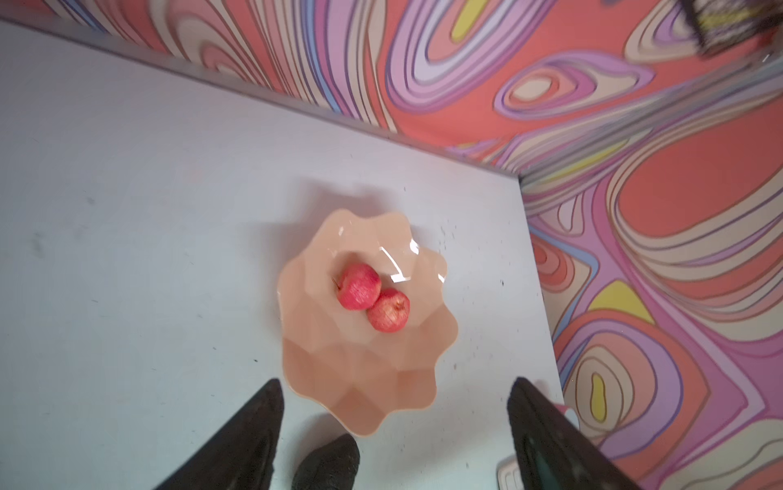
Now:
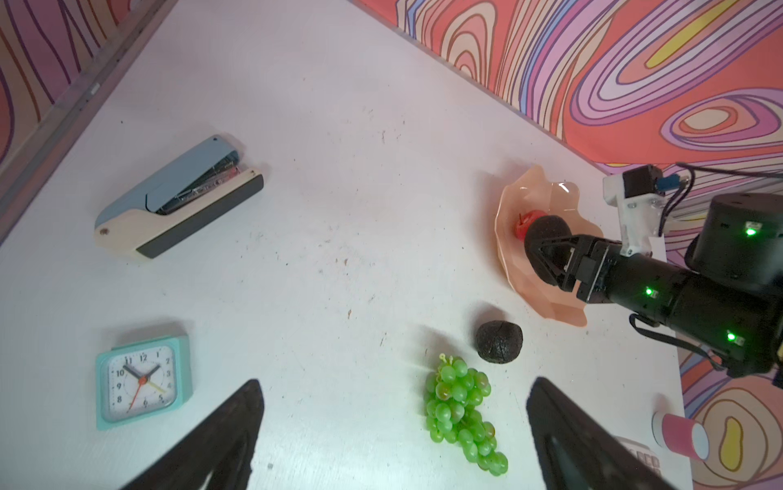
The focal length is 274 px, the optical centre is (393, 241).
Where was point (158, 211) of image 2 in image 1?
out of view
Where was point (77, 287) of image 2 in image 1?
out of view
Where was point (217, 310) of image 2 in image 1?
out of view
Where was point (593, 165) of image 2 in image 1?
[440, 153]
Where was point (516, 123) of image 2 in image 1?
[321, 134]
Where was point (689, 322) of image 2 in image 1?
moved
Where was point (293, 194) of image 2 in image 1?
out of view
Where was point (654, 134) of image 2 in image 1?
[490, 112]
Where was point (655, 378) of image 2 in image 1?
[531, 367]
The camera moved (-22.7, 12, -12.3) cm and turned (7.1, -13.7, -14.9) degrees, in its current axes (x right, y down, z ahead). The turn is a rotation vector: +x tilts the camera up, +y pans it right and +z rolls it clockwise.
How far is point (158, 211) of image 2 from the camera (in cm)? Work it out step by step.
Same point in image 1: out of view, so can't triangulate
Depth ≈ 27.0 cm
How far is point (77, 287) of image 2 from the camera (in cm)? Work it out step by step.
Same point in image 1: out of view, so can't triangulate
Depth ≈ 25.9 cm
